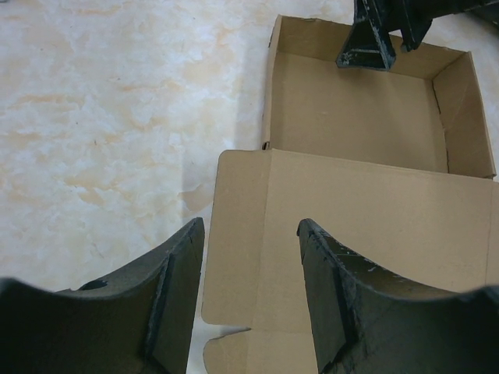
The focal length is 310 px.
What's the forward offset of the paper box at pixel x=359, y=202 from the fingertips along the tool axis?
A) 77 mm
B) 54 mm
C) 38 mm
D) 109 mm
D
